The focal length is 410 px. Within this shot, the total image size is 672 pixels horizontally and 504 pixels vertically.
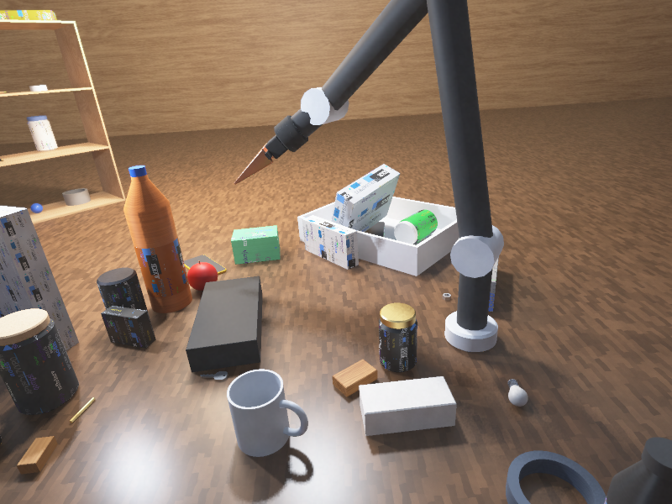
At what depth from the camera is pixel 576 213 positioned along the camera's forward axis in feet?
4.231

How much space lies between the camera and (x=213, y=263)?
110.6 centimetres

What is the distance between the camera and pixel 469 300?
69.8cm

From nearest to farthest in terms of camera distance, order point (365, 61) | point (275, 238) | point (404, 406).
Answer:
point (404, 406)
point (365, 61)
point (275, 238)

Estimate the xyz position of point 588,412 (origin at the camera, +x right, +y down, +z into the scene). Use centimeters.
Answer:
(35.7, 22.6, 58.5)

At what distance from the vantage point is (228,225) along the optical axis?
4.581ft

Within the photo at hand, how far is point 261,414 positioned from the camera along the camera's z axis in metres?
0.525

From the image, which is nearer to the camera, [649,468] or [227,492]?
[649,468]

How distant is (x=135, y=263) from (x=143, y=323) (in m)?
0.442

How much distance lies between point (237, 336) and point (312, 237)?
0.451 metres

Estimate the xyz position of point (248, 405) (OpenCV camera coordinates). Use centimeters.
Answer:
(-12.7, 22.2, 59.8)

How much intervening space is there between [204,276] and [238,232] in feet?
0.709

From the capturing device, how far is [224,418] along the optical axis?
2.025ft

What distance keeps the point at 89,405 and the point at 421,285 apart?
67.4 cm

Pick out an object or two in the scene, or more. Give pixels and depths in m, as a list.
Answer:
- box (331, 241): 1.054 m
- block (37, 455): 0.556 m
- bulb (517, 394): 0.593 m
- jar (34, 362): 0.616 m

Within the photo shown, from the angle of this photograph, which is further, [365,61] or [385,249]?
[385,249]

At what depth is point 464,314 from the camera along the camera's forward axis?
713 millimetres

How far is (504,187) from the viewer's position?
5.211ft
